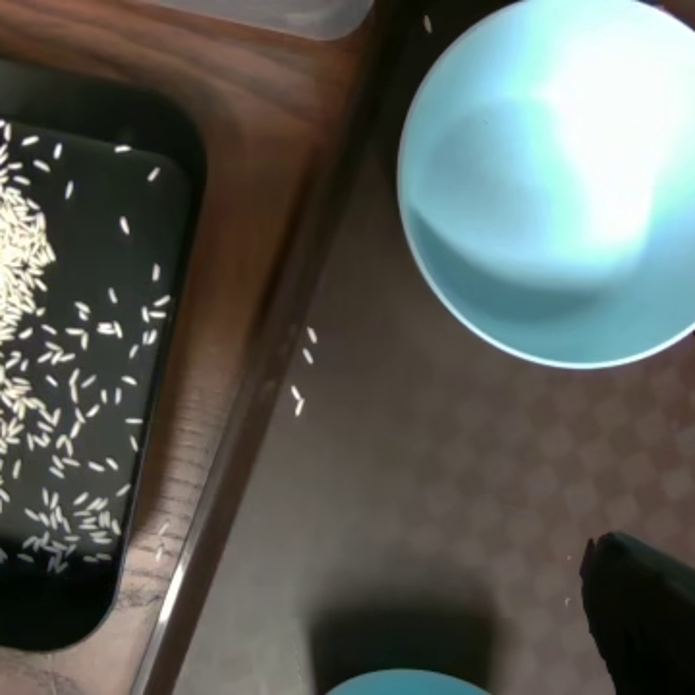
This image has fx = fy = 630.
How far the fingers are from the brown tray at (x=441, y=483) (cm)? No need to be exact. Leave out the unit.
16
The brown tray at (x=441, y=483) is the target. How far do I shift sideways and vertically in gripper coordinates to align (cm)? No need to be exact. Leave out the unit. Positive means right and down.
[6, 8]
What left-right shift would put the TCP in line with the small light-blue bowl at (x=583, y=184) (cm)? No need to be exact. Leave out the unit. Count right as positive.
11
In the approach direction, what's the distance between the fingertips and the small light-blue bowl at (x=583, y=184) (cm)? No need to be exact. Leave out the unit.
17
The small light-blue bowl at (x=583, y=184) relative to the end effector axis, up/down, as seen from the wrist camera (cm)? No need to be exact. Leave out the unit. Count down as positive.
-2
